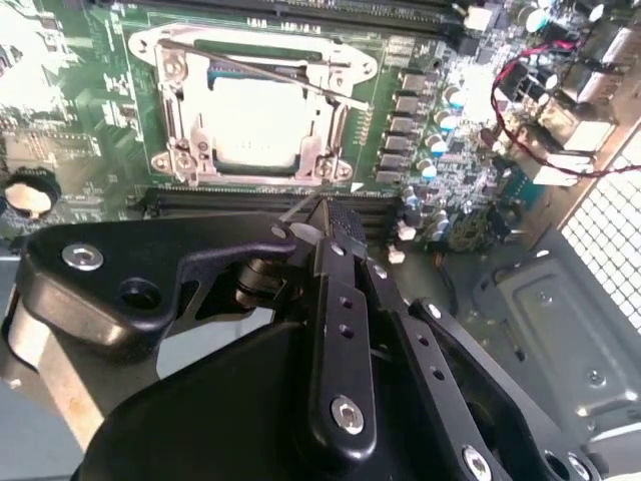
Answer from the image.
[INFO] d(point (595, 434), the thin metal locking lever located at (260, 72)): 8.0 inches
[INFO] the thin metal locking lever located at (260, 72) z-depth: 6.6 inches
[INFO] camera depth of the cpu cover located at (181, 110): 6.9 inches
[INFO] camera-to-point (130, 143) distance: 7.4 inches
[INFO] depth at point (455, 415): 2.9 inches
